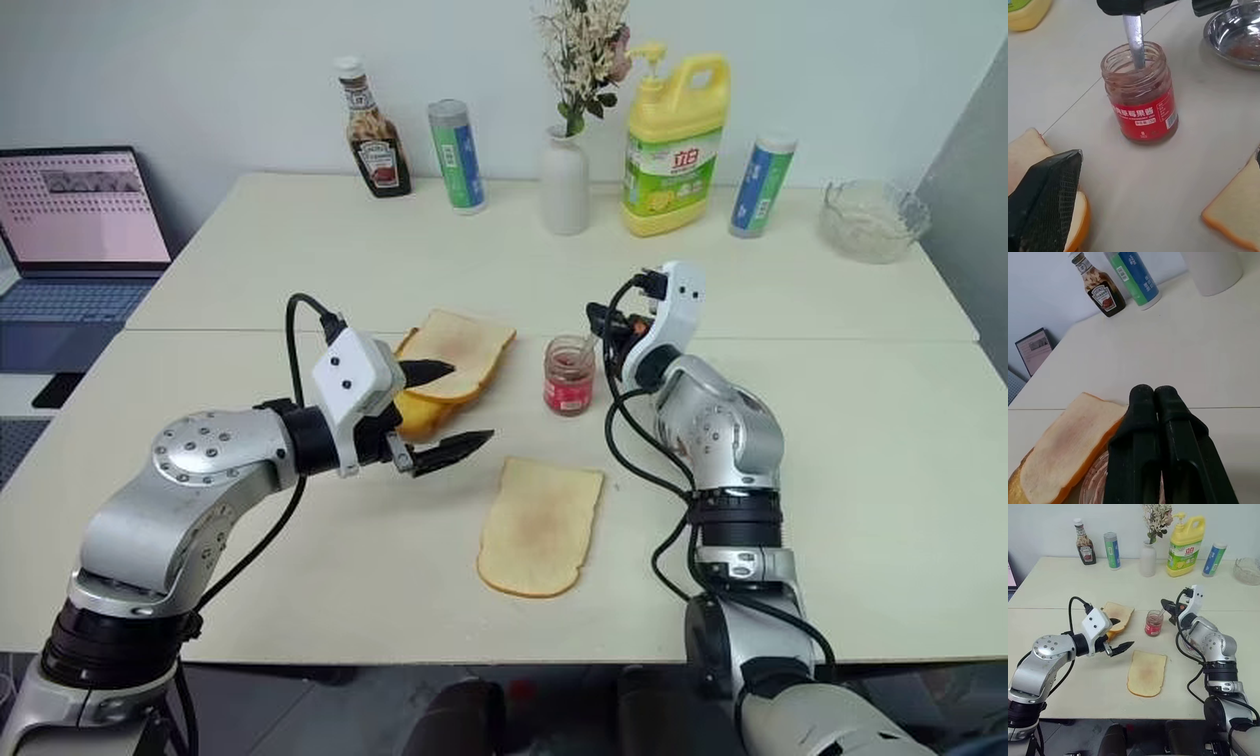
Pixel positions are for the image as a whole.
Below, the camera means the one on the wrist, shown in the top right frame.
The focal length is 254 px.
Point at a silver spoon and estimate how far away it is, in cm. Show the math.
Location: (1134, 41)
Edge pixels: (1132, 16), (1138, 68)
Size in the image = √((1138 - 1132)² + (68 - 16)²) = 52 px
Real size ≈ 4.0 cm
Depth = focal length · real size / size in the image = 254 · 4.0 / 52 = 19.5 cm
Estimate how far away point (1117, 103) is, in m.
0.207
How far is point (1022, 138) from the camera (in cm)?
23.8
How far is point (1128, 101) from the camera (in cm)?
20.0
